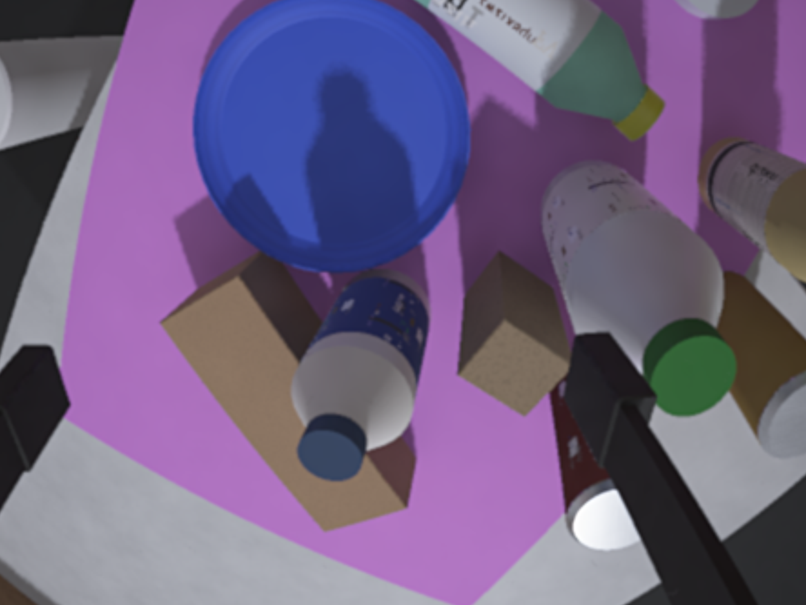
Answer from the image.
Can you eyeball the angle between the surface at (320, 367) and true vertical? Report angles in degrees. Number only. 33
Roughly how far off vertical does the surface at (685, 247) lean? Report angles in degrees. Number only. 28
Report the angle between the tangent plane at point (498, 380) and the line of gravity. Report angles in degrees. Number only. 90
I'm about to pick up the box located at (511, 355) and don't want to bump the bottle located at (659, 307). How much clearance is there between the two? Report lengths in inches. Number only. 0.8
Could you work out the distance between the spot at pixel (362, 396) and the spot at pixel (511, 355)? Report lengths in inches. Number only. 2.9
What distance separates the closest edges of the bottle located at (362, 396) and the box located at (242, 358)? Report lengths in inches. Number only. 0.4
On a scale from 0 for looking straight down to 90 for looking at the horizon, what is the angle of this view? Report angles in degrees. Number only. 26
